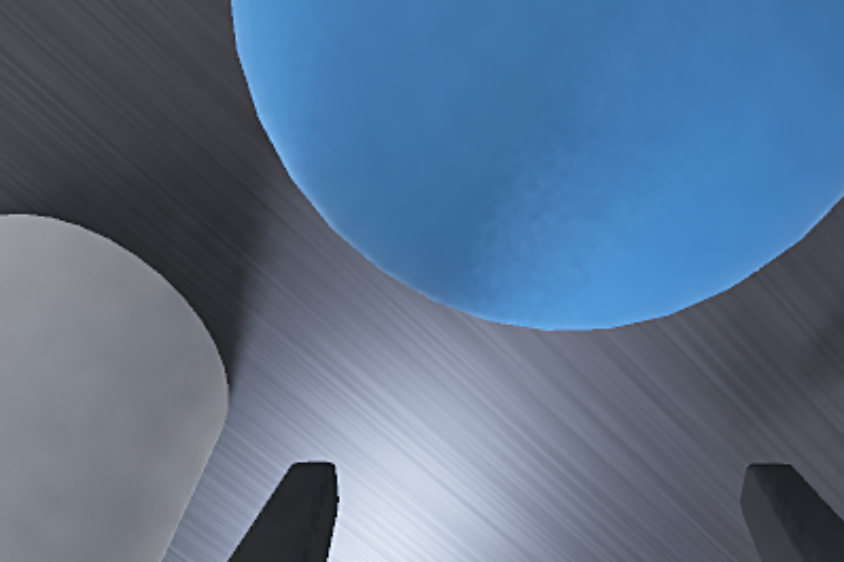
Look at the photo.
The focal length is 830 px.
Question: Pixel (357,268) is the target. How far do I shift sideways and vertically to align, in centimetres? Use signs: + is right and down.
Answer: -2.7, -2.6

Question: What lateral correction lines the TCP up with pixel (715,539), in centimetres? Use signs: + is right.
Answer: 3.2

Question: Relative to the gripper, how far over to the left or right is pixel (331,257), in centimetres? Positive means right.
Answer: -3.1

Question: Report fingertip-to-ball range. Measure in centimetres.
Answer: 8.1

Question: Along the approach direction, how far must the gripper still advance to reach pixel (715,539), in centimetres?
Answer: 1.5

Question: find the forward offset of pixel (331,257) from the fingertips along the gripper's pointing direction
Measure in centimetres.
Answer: 2.1

